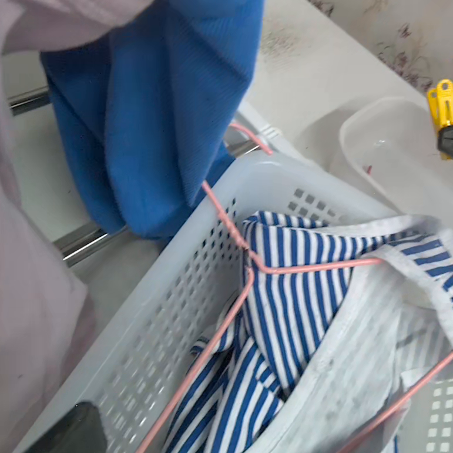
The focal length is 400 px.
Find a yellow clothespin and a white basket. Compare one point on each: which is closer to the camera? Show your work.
Yellow clothespin: pixel (442, 93), depth ~ 29.0 cm
White basket: pixel (128, 372), depth ~ 23.3 cm
Compare the depths: 23.3 < 29.0
Closer to the camera: white basket
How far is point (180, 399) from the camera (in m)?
0.28
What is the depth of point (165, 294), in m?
0.24
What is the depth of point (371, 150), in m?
0.51
